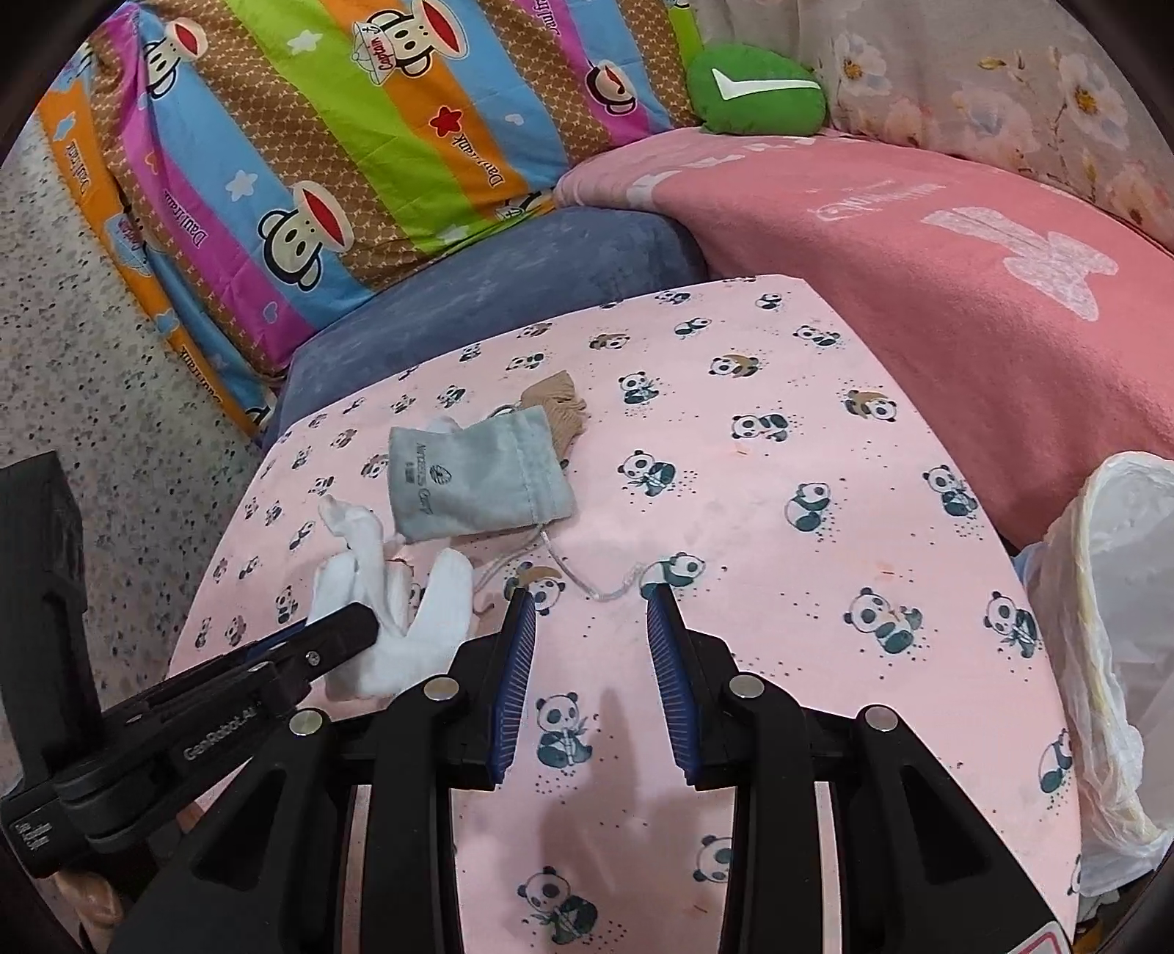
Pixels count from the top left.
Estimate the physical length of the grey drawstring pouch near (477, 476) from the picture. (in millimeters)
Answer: 93 mm
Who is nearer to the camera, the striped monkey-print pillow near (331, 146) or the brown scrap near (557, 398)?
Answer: the brown scrap
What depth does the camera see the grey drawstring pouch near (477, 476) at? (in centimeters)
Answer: 24.0 cm
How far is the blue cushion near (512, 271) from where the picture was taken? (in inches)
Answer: 25.3 in
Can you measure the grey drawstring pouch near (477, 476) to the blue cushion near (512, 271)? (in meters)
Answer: 0.528 m
